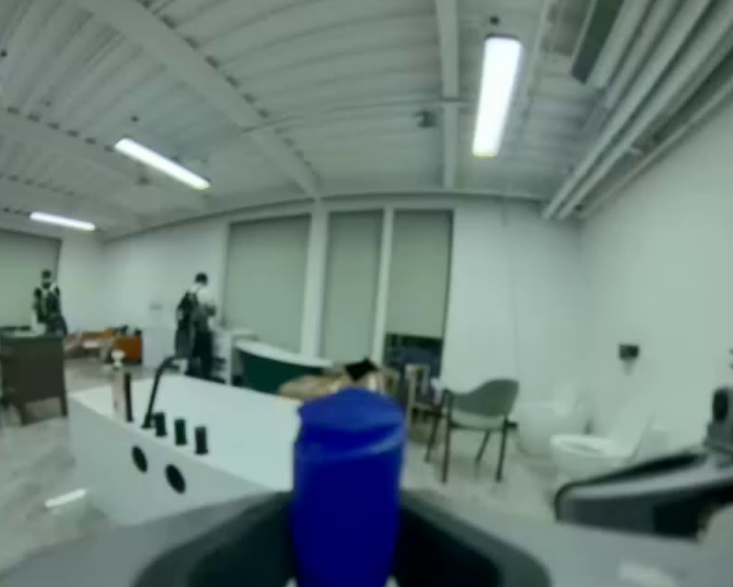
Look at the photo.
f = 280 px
**Determine whether pixel (77,329) is located at a distance greater than 1000 cm from the camera. Reply YES or NO.**
NO

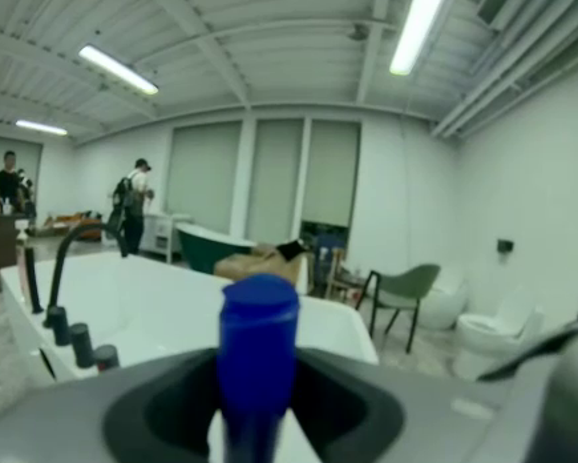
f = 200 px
**Determine whether pixel (360,180) is located at a distance greater than 100 cm from the camera. Reply YES or NO.**
YES

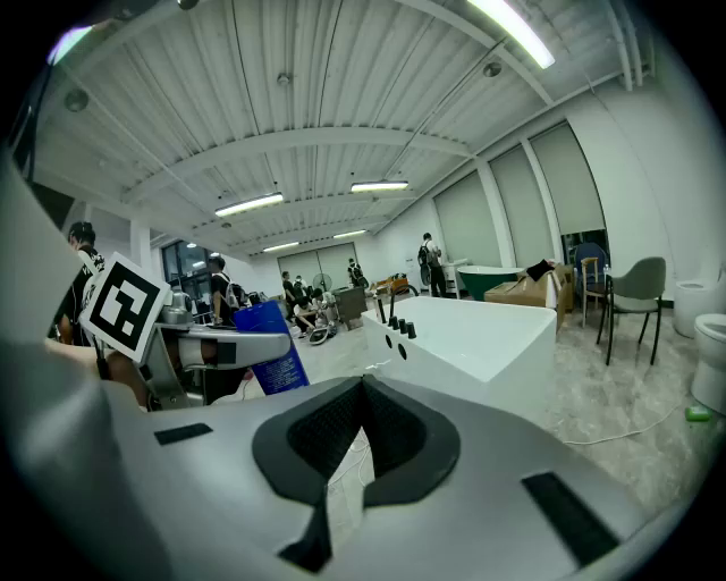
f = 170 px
**Determine whether pixel (401,243) is located at a distance greater than 400 cm from the camera. Reply YES or NO.**
YES

